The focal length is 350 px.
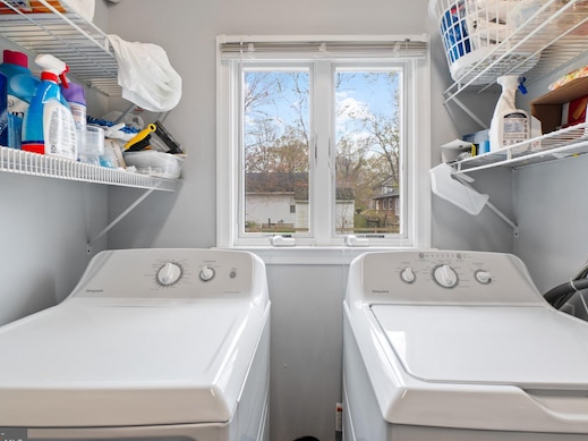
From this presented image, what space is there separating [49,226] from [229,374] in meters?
1.10

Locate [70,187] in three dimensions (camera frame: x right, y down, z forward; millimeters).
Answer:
(-923, -138, 1499)

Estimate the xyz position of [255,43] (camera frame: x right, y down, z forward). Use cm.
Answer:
(-18, -83, 163)

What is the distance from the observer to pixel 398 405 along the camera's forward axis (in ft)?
1.98

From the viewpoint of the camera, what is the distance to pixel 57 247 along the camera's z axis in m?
1.44

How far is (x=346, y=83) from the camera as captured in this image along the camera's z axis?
5.80 feet

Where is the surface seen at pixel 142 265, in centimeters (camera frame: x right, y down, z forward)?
(-56, 17, 133)

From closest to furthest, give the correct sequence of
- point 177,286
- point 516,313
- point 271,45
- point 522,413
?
point 522,413
point 516,313
point 177,286
point 271,45

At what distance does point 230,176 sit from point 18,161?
97cm

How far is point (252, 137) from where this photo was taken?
1.81 meters

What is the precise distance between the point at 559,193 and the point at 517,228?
334mm

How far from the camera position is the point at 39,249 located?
134 centimetres

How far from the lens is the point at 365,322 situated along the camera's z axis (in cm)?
100

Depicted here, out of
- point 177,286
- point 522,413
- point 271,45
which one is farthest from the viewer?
point 271,45

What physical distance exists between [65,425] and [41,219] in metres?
0.98

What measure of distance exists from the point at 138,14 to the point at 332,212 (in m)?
1.35

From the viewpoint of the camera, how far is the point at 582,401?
610mm

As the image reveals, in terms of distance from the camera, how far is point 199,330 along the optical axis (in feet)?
3.06

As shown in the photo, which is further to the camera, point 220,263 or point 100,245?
point 100,245

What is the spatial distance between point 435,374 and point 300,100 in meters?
1.46

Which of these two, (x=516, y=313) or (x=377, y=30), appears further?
(x=377, y=30)

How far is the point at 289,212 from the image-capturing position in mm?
1804

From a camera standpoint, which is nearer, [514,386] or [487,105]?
[514,386]
